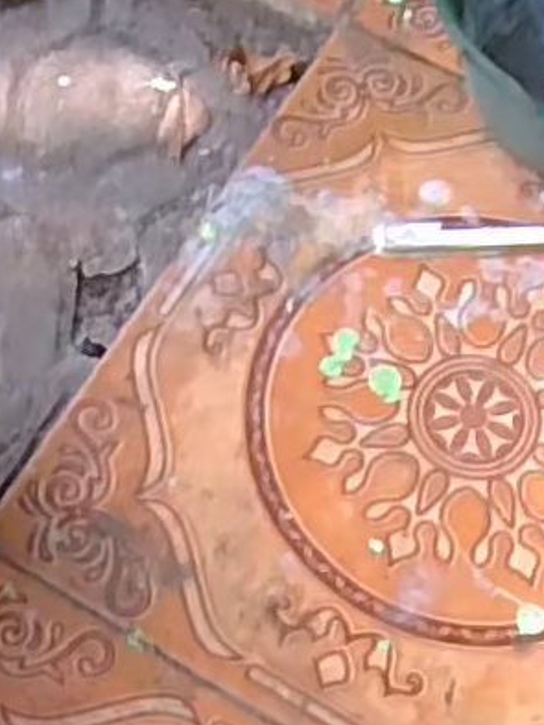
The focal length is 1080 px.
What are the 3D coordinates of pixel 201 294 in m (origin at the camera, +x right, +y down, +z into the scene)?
(-0.041, -0.040, 0.639)

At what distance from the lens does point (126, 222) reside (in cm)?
69.3

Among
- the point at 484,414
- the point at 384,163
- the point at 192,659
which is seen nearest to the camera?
the point at 192,659

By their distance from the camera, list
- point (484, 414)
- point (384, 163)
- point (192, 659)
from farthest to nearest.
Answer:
point (384, 163) > point (484, 414) > point (192, 659)

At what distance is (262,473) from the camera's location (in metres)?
0.593

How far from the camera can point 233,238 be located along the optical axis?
0.655m

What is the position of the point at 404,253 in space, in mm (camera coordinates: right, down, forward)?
(79, -64, 650)

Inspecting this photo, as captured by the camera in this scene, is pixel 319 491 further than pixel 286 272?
No

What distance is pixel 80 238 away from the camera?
688 mm

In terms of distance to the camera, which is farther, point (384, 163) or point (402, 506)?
point (384, 163)

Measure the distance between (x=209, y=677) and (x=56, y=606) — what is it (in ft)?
0.296

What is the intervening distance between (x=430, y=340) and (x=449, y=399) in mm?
38

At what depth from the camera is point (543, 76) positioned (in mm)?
699

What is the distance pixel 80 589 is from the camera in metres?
0.568

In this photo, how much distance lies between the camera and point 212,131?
71.1 cm

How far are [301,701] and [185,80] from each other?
16.06 inches

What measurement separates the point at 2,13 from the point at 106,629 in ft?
1.430

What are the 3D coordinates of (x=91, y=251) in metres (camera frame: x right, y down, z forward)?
(-0.113, -0.069, 0.685)

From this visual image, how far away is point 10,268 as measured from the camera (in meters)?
0.680

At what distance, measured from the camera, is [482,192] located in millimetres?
667

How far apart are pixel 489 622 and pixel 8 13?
20.22 inches

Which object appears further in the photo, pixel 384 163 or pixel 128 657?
pixel 384 163

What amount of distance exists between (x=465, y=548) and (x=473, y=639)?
0.048 metres
